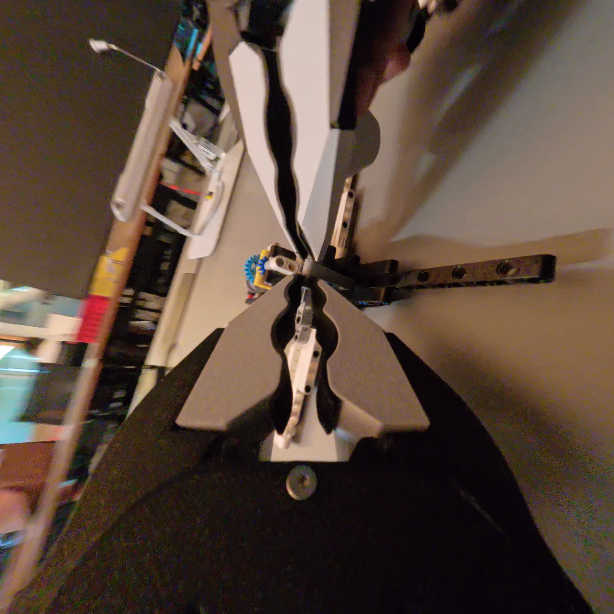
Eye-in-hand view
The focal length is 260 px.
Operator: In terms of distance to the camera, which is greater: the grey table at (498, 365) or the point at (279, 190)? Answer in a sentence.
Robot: The more distant is the point at (279, 190).
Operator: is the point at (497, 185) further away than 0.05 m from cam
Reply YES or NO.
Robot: YES
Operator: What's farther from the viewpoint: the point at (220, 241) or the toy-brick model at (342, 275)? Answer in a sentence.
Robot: The point at (220, 241) sits farther back.
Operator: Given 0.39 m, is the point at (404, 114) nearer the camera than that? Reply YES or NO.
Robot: YES
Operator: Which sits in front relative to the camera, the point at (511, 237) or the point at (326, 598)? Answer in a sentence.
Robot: The point at (326, 598) is closest.
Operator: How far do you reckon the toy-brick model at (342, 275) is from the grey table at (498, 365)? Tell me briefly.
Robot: Close to 0.087 m.
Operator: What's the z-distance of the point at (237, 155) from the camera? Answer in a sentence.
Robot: I'd estimate 0.469 m.
